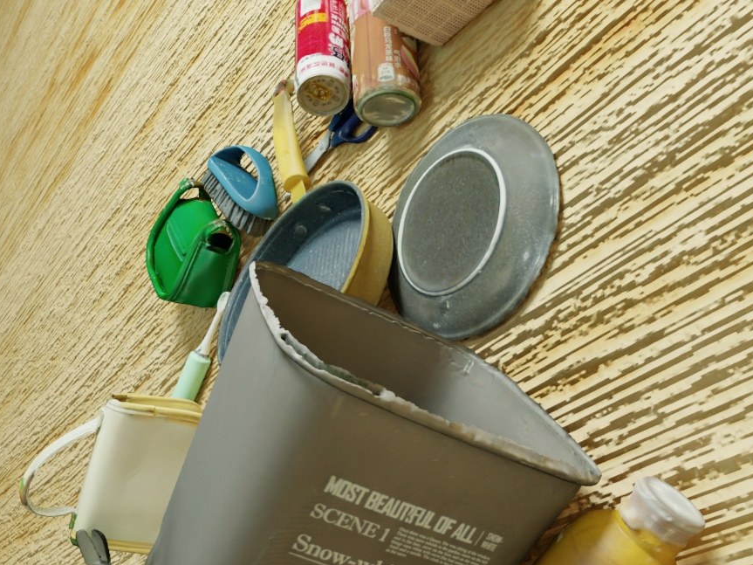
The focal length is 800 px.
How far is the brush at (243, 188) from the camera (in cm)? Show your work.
Edges: (214, 152), (266, 230)
Physical span across the view ≈ 10.0 cm
Span in pixels = √((266 - 214)² + (230 - 152)²) = 94 px
Distance = focal length · physical span / span in pixels = 800 · 10.0 / 94 = 85.1 cm
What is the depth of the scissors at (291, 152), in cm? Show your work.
Edges: (283, 79), (300, 198)
Physical span across the view ≈ 11.8 cm
Span in pixels = √((300 - 283)² + (198 - 79)²) = 120 px
Distance = focal length · physical span / span in pixels = 800 · 11.8 / 120 = 78.7 cm
